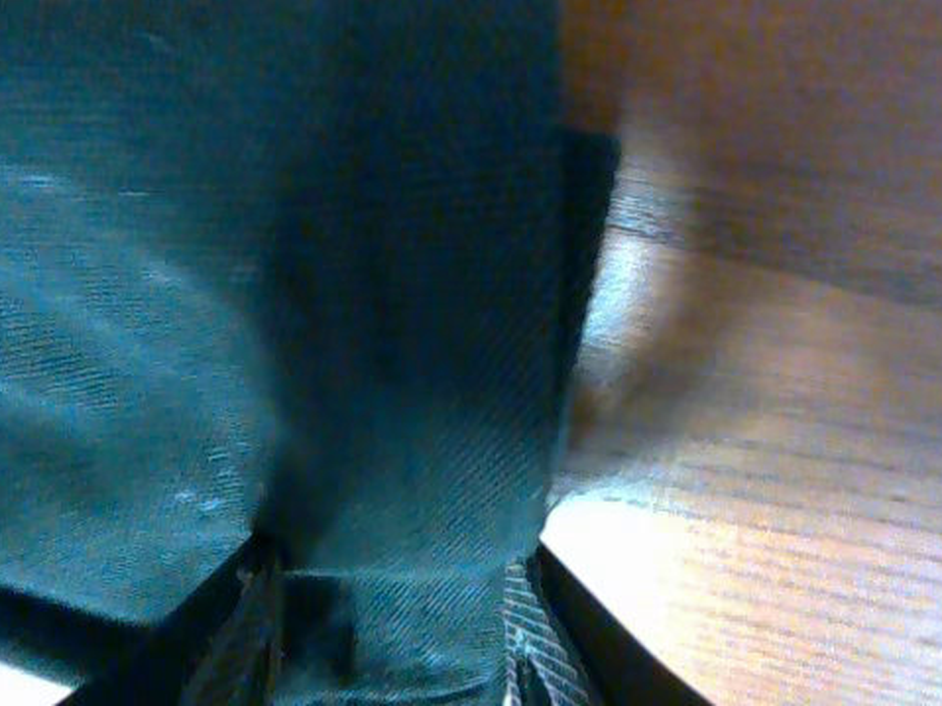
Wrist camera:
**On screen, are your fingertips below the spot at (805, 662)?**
No.

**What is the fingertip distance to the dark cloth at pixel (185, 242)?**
About 0.057 m.

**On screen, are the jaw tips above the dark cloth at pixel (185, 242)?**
No.

